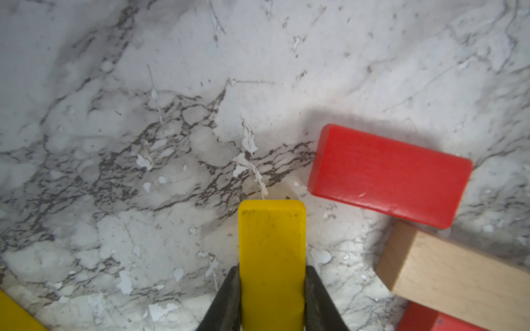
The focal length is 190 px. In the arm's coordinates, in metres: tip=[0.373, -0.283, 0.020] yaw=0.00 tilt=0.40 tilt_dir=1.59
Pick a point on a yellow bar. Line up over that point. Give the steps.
Yellow bar: pixel (272, 243)
Going straight down, the gripper lands at: (267, 273)
Gap right in the picture ≈ 0.002 m
Gap up in the picture ≈ 0.021 m
Picture right, in the arm's axes = (cos(yaw), sin(yaw)) = (cos(0.00), sin(0.00)) = (1.000, 0.000)
Picture up, in the arm's axes = (-sin(yaw), cos(yaw)) = (0.000, 1.000)
Move = gap right * picture right + gap up * picture up = 0.002 * (1.000, 0.000) + 0.021 * (0.000, 1.000) = (0.002, 0.021) m
Goal = tip + move = (0.373, -0.283) + (0.002, 0.021) = (0.375, -0.262) m
Distance to move = sqrt(0.002^2 + 0.021^2) = 0.021 m
Lined up already (within 0.02 m)? 0.021 >= 0.02, so no
